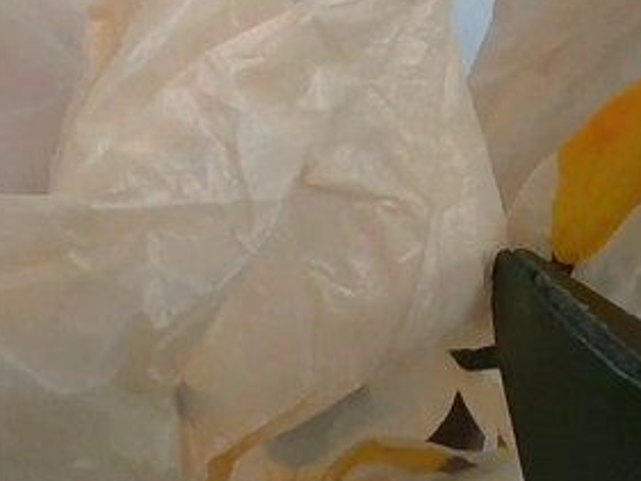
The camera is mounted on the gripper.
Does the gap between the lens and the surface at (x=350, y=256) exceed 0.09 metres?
yes
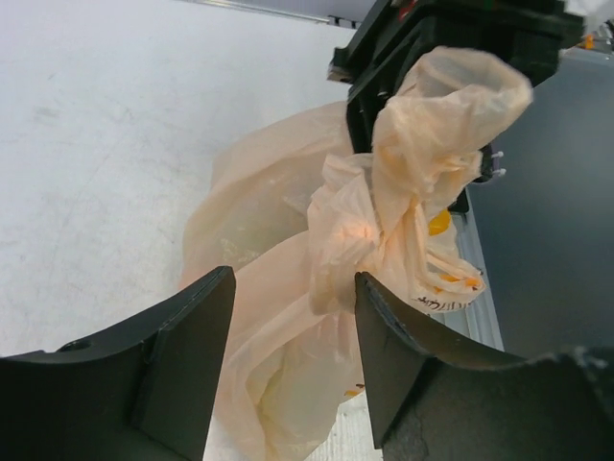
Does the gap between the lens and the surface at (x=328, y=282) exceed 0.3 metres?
no
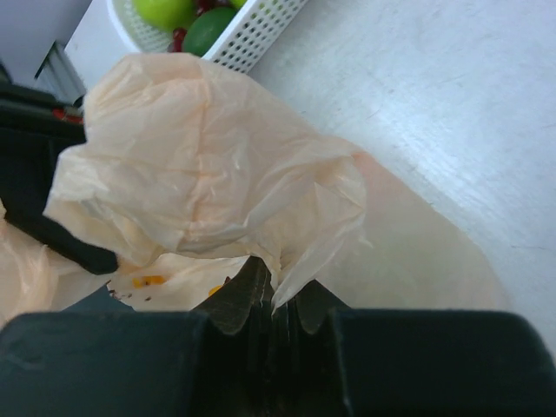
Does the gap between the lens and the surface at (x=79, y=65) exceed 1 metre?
no
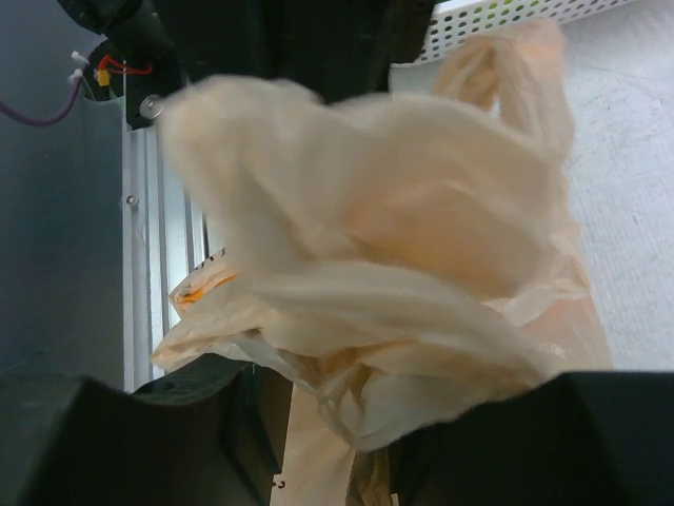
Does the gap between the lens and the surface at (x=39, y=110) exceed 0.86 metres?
no
